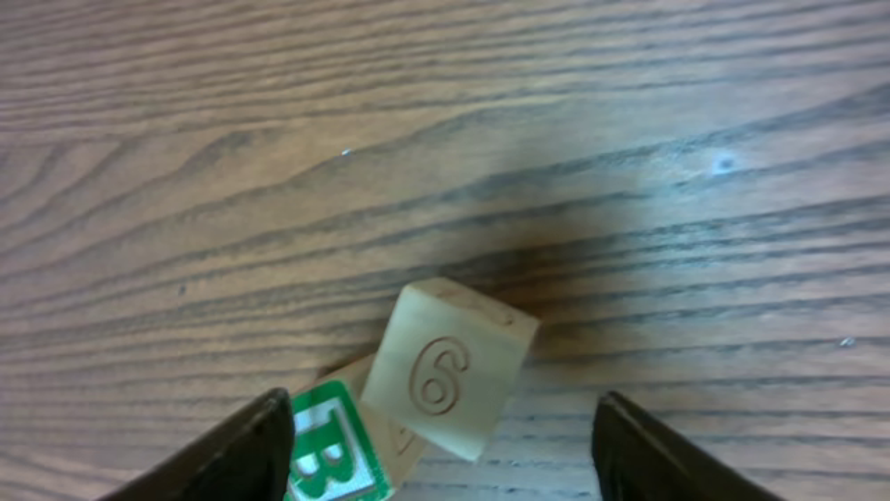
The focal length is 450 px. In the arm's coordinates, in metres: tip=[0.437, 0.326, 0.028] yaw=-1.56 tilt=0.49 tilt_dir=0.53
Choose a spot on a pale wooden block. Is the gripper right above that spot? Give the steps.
Pale wooden block: pixel (397, 444)
Going straight down, the gripper lands at: (442, 411)
Error right in the picture ≈ -0.014 m
Error up in the picture ≈ -0.014 m
Picture right, in the arm's axes = (cos(yaw), sin(yaw)) = (cos(-1.56), sin(-1.56)) = (0.011, -1.000)
Picture up, in the arm's axes = (-sin(yaw), cos(yaw)) = (1.000, 0.011)
Move = error right * picture right + error up * picture up = -0.014 * (0.011, -1.000) + (-0.014) * (1.000, 0.011) = (-0.014, 0.014) m
Target = tip + move = (0.437, 0.326) + (-0.014, 0.014) = (0.423, 0.340) m
Length of the move = sqrt((-0.014)^2 + 0.014^2) = 0.01980 m
Lined up (within 0.02 m)? 0.01980 < 0.02, so yes
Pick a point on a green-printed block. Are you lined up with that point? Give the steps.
Green-printed block: pixel (338, 472)
Going straight down, the gripper lands at: (442, 411)
Error right in the picture ≈ -0.025 m
Error up in the picture ≈ -0.018 m
Picture right, in the arm's axes = (cos(yaw), sin(yaw)) = (cos(-1.56), sin(-1.56)) = (0.011, -1.000)
Picture up, in the arm's axes = (-sin(yaw), cos(yaw)) = (1.000, 0.011)
Move = error right * picture right + error up * picture up = -0.025 * (0.011, -1.000) + (-0.018) * (1.000, 0.011) = (-0.018, 0.025) m
Target = tip + move = (0.437, 0.326) + (-0.018, 0.025) = (0.419, 0.351) m
Length of the move = sqrt((-0.018)^2 + 0.025^2) = 0.031 m
Lined up (within 0.02 m)? 0.031 >= 0.02, so no
